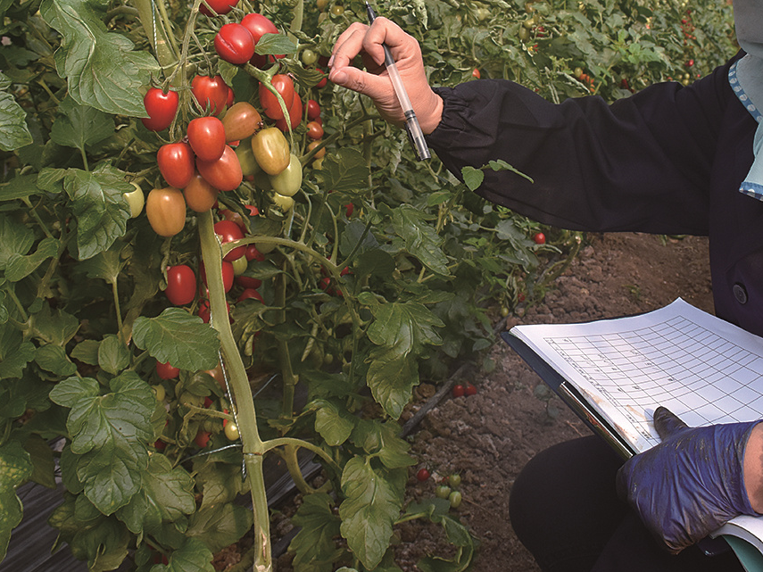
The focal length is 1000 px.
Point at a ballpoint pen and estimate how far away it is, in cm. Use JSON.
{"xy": [402, 97], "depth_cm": 87.3}
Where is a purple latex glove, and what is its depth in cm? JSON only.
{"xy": [688, 479], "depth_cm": 71.7}
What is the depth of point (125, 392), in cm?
66.2
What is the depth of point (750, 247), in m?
0.90
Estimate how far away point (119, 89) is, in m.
0.58
